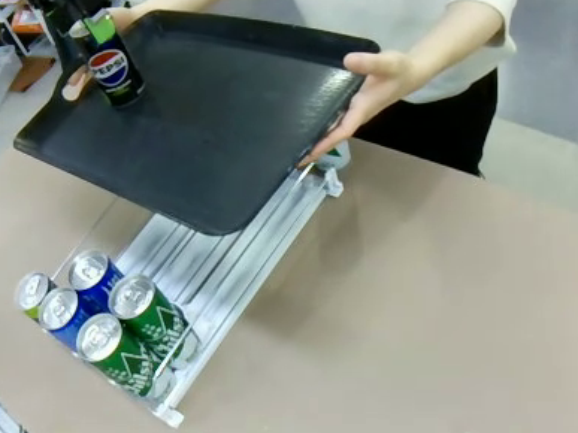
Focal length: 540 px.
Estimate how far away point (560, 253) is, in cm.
60.7
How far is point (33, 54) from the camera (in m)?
2.871
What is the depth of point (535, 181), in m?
1.774
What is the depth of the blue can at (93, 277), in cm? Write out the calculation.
Real size: about 6.2 cm
Edges: (82, 305), (104, 252)
Size in pixels = sqrt((104 - 82)^2 + (305 - 252)^2) = 57 px
Distance from the camera = focal length * real size / size in pixels = 540 * 6.2 / 57 = 58.7 cm
